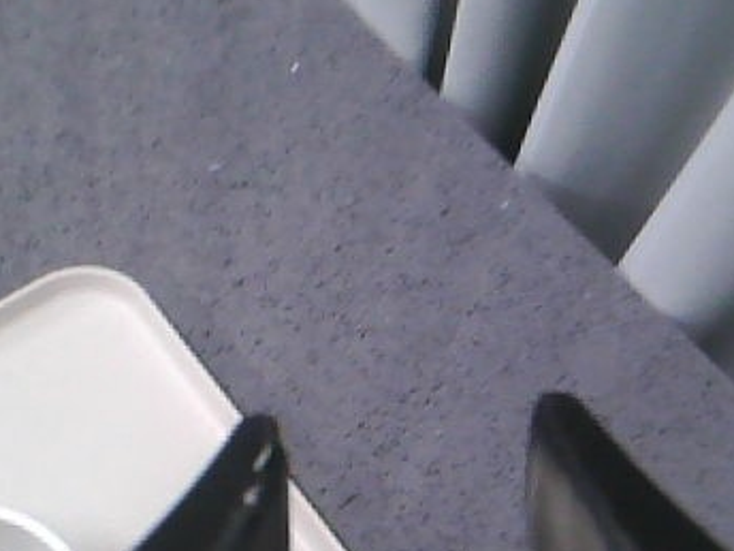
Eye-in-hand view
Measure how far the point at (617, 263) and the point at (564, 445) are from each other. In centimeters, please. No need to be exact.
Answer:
Estimated: 50 centimeters.
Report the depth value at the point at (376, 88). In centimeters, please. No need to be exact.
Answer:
About 59 centimeters from the camera.
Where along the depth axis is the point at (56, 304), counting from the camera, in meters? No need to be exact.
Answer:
The camera is 0.49 meters from the point at (56, 304).
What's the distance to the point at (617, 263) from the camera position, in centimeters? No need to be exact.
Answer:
58 centimeters from the camera.
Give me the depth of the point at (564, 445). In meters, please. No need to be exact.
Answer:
Around 0.10 meters.
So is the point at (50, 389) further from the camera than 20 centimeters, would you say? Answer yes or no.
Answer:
yes
